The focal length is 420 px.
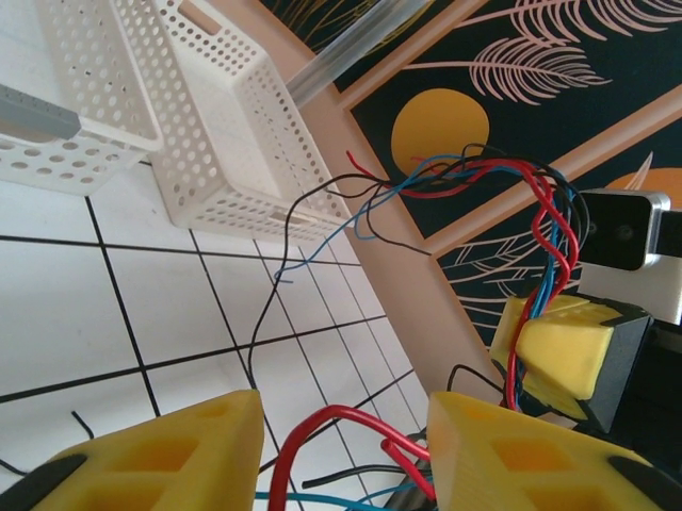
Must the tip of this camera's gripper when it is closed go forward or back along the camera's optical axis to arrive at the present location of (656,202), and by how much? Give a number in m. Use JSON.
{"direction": "forward", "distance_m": 0.119}

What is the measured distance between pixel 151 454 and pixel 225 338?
1.034 ft

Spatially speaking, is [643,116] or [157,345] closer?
[157,345]

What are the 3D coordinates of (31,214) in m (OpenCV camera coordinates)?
(-0.208, -0.029, 0.282)

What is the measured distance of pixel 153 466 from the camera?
0.235 feet

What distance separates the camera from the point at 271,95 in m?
0.65

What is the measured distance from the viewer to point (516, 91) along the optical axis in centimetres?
71.5

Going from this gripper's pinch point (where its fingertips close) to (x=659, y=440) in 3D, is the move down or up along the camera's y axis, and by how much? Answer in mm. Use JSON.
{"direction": "down", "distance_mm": 52}

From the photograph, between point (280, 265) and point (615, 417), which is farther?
point (280, 265)

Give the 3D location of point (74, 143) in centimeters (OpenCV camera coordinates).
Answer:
(-16.7, -7.2, 26.3)

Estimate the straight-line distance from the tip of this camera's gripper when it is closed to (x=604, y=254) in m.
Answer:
0.21

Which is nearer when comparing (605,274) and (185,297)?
(605,274)

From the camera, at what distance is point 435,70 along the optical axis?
777 mm

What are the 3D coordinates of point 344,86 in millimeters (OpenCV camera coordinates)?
(12, -350, 858)

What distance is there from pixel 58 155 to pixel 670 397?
14.68 inches

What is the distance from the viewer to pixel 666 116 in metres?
0.62

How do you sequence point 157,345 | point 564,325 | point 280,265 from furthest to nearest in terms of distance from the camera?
point 280,265 > point 157,345 > point 564,325

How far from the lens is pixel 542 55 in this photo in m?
0.70

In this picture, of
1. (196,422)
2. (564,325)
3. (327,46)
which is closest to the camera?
(196,422)

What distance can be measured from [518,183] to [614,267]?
0.52m

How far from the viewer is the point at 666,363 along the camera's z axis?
206mm

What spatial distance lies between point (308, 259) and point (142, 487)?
529mm

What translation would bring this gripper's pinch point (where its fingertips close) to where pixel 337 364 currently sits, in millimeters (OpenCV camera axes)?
(-3, 95, 416)

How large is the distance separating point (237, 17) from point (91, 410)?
644mm

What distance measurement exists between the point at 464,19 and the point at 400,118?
0.667ft

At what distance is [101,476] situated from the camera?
0.06 meters

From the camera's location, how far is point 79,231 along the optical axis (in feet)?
1.01
